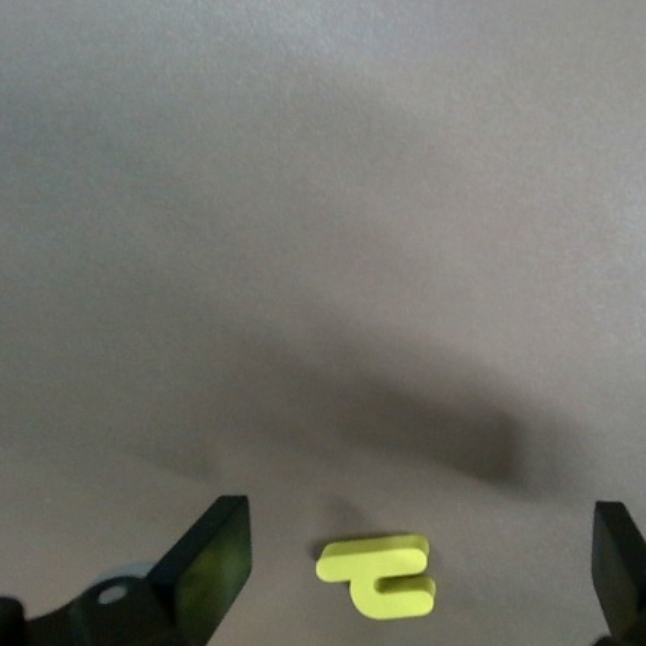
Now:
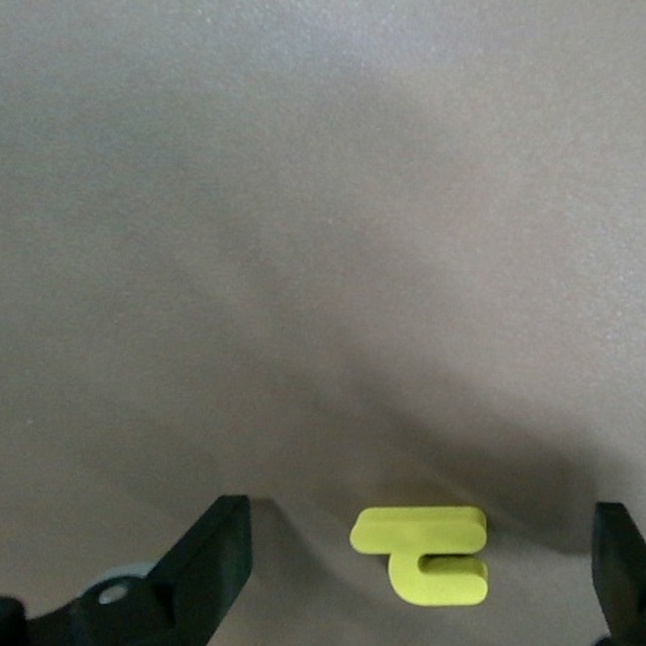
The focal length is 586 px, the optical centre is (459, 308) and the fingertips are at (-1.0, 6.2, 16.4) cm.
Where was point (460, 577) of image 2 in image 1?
[411, 594]
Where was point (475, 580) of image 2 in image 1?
[423, 595]
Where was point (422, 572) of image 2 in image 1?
[378, 592]
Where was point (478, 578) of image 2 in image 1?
[426, 594]
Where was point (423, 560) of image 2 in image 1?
[379, 582]
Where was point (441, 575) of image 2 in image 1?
[395, 594]
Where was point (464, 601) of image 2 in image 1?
[415, 613]
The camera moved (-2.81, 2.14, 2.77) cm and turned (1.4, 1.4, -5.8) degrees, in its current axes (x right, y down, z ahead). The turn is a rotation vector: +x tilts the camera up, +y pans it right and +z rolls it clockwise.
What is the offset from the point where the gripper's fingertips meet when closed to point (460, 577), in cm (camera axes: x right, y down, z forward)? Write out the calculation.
In image 1: (411, 594)
Lens distortion: small
Corrected for the turn = (411, 594) rotated by (-1.4, -1.4, 5.8) degrees = (366, 606)
Parallax in x = 366 - 460 = -94 px
Pixels from centre = 366 - 459 = -93 px
Depth = (focal length × move right - pixels from centre × move ahead) / parallax = (586 × (-2.81) - (-93) × 2.77) / (-94) = (-1646.66 - (-257.61)) / (-94) = -1389.05 / (-94) = 14.8 cm
Right of the camera = (x - centre x) × depth / focal length = (460 - 459) × 14.8 / 586 = 0.0 cm
Down from the camera = (y - centre y) × depth / focal length = (577 - 308) × 14.8 / 586 = 6.8 cm
From the fingertips = (right, down, depth) - fingertips = (0.0, 6.8, 14.8) - (-1.0, 6.2, 16.4) = (1.0, 0.6, -1.6) cm
Is that point where the fingertips would close? yes
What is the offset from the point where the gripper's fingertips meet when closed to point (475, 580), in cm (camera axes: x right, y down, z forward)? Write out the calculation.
In image 1: (423, 595)
Lens distortion: small
Corrected for the turn = (423, 595) rotated by (-1.4, -1.4, 5.8) degrees = (378, 608)
Parallax in x = 378 - 475 = -97 px
Pixels from centre = 378 - 459 = -81 px
Depth = (focal length × move right - pixels from centre × move ahead) / parallax = (586 × (-2.81) - (-81) × 2.77) / (-97) = (-1646.66 - (-224.37)) / (-97) = -1422.29 / (-97) = 14.7 cm
Right of the camera = (x - centre x) × depth / focal length = (475 - 459) × 14.7 / 586 = 0.4 cm
Down from the camera = (y - centre y) × depth / focal length = (580 - 308) × 14.7 / 586 = 6.8 cm
From the fingertips = (right, down, depth) - fingertips = (0.4, 6.8, 14.7) - (-1.0, 6.2, 16.4) = (1.4, 0.6, -1.7) cm
Is that point where the fingertips would close? yes
